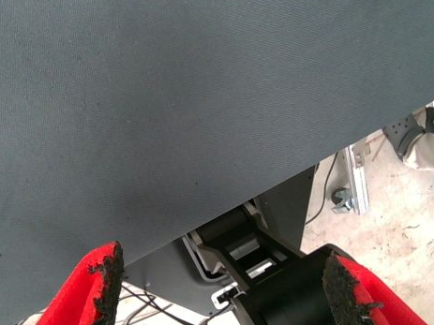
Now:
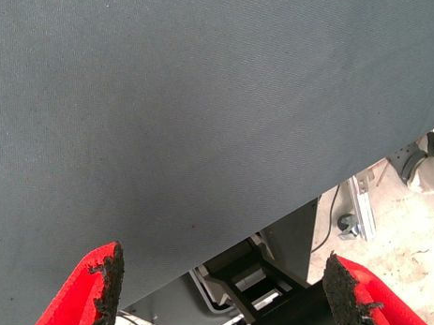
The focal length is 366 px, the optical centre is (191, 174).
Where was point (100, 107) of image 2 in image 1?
[98, 44]
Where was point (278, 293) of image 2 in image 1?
[272, 263]
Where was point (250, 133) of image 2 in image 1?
[262, 83]
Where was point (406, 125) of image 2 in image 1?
[426, 83]
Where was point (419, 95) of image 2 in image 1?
out of view
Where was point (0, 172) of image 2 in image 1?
out of view
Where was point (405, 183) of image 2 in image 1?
[401, 158]
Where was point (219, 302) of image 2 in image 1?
[212, 271]
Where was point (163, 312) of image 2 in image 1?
[156, 279]
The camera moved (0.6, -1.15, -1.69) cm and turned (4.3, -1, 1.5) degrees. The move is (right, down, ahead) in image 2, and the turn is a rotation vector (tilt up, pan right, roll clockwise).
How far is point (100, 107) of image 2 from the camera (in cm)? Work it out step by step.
Match in image 1: (98, 44)
Lens distortion: small
Corrected for the turn = (98, 44) rotated by (-4.3, 1, -1.5) degrees = (104, 77)
Shift in y = 77 - 107 = -30 px
Pixels from centre = 77 - 174 = -97 px
Depth = (focal length * move down - pixels from centre * move ahead) / shift = (366 * (-1.15) - (-97) * (-1.69)) / (-30) = (-420.9 - 163.93) / (-30) = -584.83 / (-30) = 19.5 cm
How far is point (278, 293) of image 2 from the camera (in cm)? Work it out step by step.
Match in image 1: (272, 263)
Lens distortion: small
Corrected for the turn = (272, 263) rotated by (-4.3, 1, -1.5) degrees = (283, 291)
Shift in x = 283 - 278 = 5 px, too small to triangulate
Depth: about 74.5 cm
